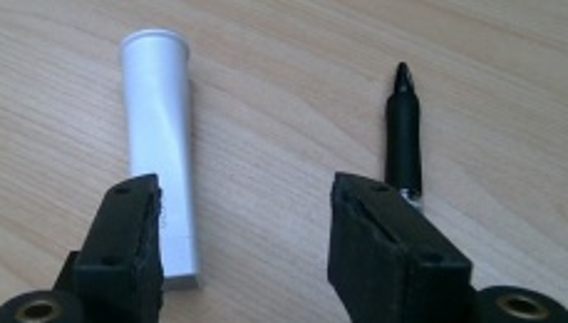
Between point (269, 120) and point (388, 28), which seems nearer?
point (269, 120)

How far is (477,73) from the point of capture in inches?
8.55

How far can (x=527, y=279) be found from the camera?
0.181 m

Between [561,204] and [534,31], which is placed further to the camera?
[534,31]

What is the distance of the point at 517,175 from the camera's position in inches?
7.79

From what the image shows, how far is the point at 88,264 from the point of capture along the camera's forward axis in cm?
6.8

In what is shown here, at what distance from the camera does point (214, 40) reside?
21.9cm

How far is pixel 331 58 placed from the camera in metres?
0.217

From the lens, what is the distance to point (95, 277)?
0.068 metres

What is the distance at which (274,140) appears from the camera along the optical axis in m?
0.199

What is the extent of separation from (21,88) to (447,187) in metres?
0.164

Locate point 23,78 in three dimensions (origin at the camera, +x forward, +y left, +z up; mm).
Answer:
(206, 105, 34)

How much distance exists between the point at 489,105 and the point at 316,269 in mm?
91

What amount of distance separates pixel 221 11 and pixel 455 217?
12.2cm

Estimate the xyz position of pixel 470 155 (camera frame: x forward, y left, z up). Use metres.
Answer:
(0.201, -0.064, 0.002)

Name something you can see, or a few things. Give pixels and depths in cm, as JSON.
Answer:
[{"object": "black pen", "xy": [400, 130], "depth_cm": 19.3}]

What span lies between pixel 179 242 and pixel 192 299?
2.4 centimetres

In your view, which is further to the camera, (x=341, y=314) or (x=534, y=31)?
(x=534, y=31)
